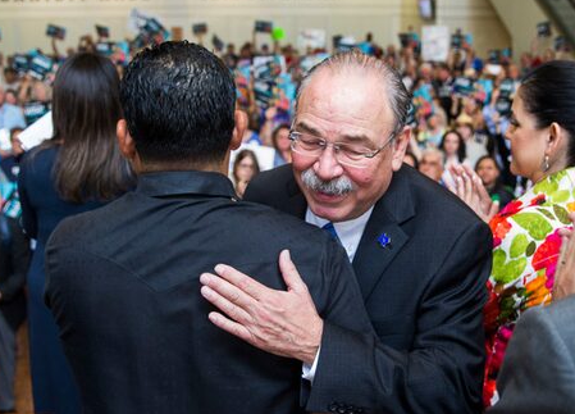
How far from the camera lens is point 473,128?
774cm

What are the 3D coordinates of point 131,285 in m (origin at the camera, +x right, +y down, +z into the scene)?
(-0.28, 0.14, 1.34)

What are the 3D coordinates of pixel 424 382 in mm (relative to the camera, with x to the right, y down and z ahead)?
(271, 346, 1437)

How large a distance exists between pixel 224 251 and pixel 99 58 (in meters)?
1.70

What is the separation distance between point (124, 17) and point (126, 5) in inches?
11.2

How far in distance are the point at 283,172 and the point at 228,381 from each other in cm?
87

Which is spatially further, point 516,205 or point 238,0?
point 238,0

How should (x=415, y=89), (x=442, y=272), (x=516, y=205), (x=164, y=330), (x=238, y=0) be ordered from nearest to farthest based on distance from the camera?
(x=164, y=330) < (x=442, y=272) < (x=516, y=205) < (x=415, y=89) < (x=238, y=0)

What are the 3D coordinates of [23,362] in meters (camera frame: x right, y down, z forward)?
(-1.88, 1.11, 5.29)

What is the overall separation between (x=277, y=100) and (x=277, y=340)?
6515 mm

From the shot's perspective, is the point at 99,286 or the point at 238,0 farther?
the point at 238,0

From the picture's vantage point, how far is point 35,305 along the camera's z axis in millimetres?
2944

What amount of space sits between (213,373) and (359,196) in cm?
58

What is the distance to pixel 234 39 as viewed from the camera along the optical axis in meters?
19.1

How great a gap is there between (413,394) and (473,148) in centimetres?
587

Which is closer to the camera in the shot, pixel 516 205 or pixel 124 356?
pixel 124 356

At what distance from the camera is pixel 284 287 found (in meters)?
1.34

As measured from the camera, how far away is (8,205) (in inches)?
214

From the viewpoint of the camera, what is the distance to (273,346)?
1.30m

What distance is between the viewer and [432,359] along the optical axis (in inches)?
59.3

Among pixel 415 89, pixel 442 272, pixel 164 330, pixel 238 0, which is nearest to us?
pixel 164 330

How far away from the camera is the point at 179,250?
4.36ft

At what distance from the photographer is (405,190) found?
176cm
